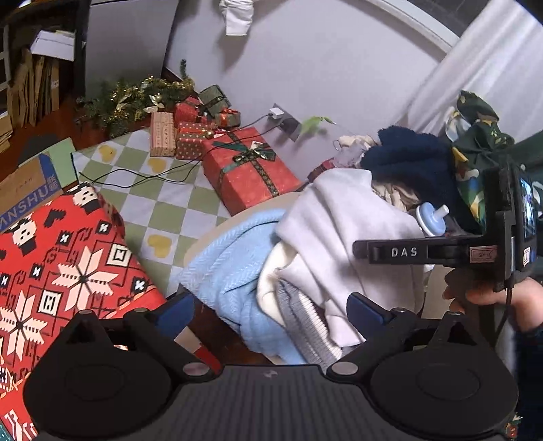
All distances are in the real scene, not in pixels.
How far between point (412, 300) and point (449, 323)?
20.3 cm

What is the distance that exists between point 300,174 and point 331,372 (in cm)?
100.4

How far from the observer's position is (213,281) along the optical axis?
35.3 cm

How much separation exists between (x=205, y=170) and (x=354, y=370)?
103.1 centimetres

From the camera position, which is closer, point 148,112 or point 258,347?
point 258,347

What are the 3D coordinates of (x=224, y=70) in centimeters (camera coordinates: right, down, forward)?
(-21.7, -78.1, 97.5)

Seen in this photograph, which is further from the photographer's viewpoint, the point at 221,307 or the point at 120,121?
the point at 120,121

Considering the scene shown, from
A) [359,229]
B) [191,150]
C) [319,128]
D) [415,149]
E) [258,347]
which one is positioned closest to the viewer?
[359,229]

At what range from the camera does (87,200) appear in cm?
31.1

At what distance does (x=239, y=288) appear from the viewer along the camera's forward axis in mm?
342

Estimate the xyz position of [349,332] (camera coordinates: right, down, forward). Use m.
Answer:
(0.092, 0.112, 0.277)

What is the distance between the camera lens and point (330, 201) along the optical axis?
30.6cm

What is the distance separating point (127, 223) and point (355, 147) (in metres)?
0.778

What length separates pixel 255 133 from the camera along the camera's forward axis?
934mm

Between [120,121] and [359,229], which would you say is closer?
[359,229]

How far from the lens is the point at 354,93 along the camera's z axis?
0.698 meters

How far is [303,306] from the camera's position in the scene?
296 mm

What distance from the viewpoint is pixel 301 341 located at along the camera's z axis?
30.3cm

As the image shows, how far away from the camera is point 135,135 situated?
38.93 inches

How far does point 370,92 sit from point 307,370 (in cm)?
83.4

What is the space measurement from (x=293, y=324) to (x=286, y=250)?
0.093 meters

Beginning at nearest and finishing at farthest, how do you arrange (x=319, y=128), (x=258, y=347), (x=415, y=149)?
(x=258, y=347) → (x=415, y=149) → (x=319, y=128)

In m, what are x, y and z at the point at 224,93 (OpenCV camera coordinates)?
(-0.223, -0.694, 1.060)
